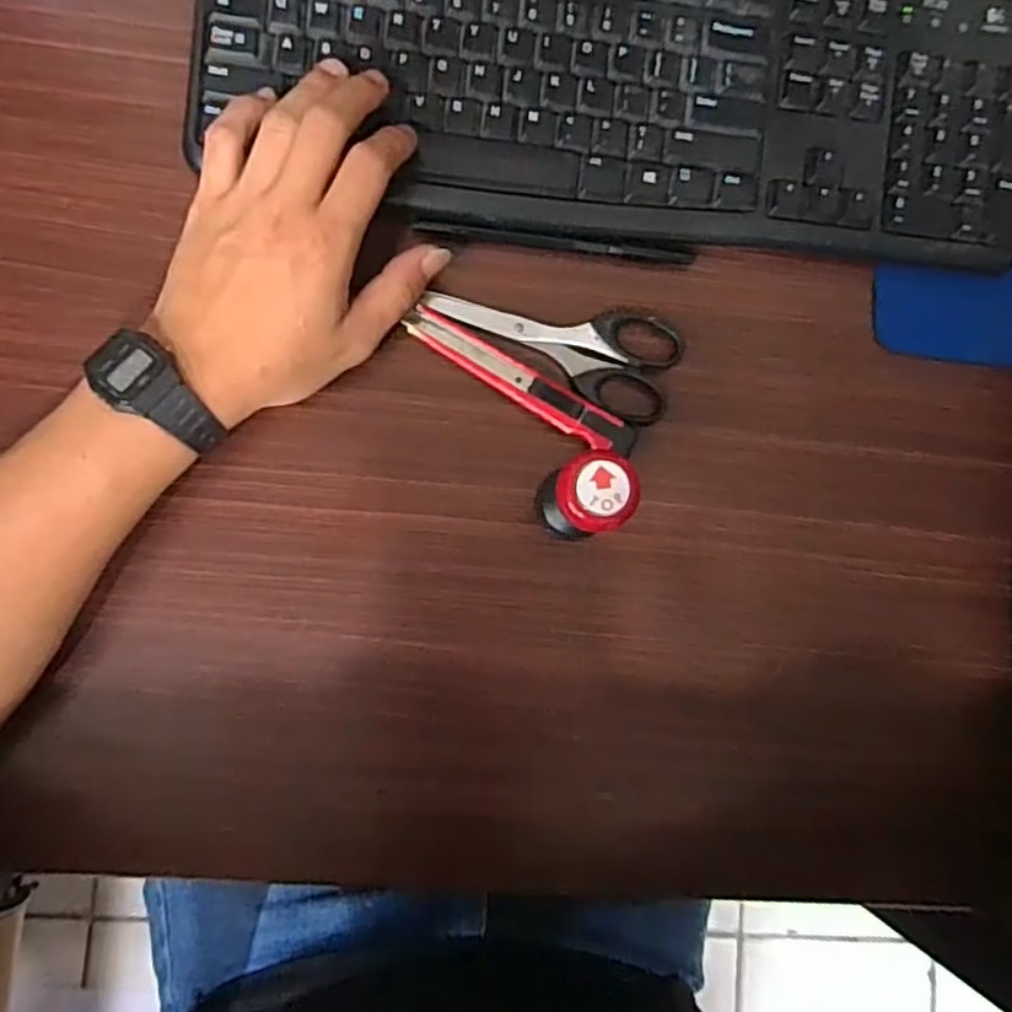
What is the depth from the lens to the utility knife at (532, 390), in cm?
39.3
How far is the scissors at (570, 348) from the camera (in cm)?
40.0
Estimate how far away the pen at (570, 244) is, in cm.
40.3
